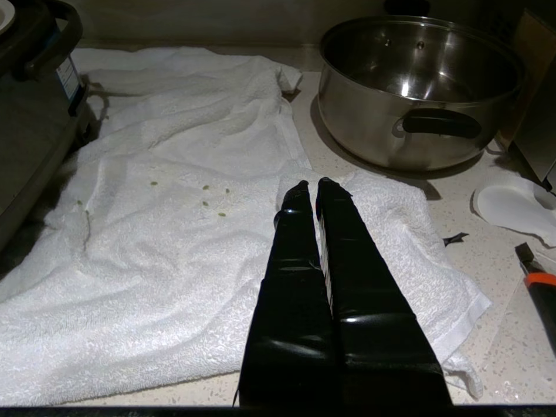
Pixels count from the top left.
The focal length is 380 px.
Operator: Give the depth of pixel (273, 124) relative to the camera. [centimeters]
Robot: 53.9cm
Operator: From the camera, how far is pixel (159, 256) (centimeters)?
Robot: 37.4cm
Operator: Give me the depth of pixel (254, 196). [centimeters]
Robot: 43.0cm
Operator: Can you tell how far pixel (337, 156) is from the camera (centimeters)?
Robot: 50.0cm
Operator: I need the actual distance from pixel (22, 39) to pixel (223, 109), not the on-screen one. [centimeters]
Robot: 24.7cm
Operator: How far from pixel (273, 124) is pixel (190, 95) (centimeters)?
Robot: 12.9cm
